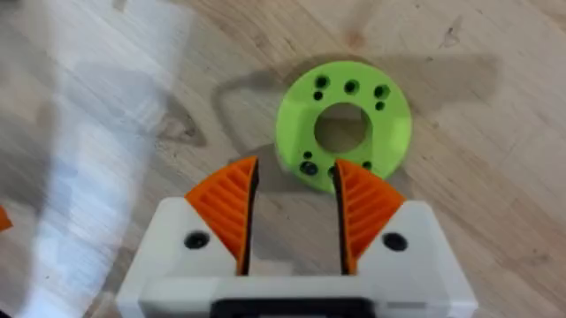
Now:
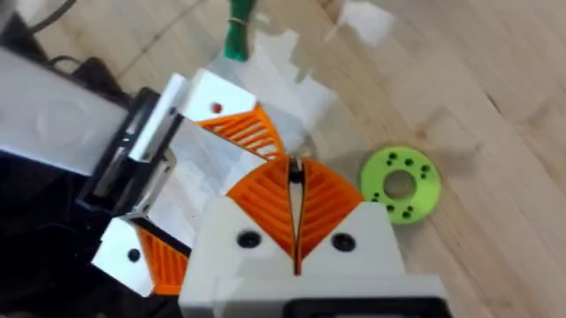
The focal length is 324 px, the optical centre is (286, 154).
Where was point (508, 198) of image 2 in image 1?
[515, 101]
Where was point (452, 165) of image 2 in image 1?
[415, 75]
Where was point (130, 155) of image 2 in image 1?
out of view
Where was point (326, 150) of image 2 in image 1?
[207, 112]
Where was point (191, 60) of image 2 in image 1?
out of view
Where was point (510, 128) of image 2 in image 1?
out of view
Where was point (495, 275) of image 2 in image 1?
[516, 223]
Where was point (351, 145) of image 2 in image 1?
[245, 91]
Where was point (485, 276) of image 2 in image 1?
[502, 228]
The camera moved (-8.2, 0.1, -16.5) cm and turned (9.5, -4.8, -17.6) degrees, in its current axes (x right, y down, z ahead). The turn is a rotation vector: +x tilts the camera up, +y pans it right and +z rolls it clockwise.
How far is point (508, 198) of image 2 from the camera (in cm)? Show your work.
In image 1: (515, 101)
Lens distortion: small
With the camera's turn undone = (515, 101) rotated by (-9.5, 4.8, 17.6) degrees = (557, 234)
Disparity in x = 557 - 508 = 49 px
Pixels from centre = 557 - 286 = 271 px
Depth = (focal length * move right - pixels from centre * move ahead) / disparity = (324 * (-8.2) - 271 * (-16.5)) / 49 = (-2656.8 - (-4471.5)) / 49 = 1814.7 / 49 = 37.0 cm
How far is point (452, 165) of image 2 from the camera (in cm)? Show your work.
In image 1: (415, 75)
Lens distortion: small
With the camera's turn undone = (415, 75) rotated by (-9.5, 4.8, 17.6) degrees = (455, 175)
Disparity in y = 175 - 165 = 10 px
Pixels from centre = 175 - 154 = 21 px
Depth = (focal length * move down - pixels from centre * move ahead) / disparity = (324 * 0.1 - 21 * (-16.5)) / 10 = (32.4 - (-346.5)) / 10 = 378.9 / 10 = 37.9 cm
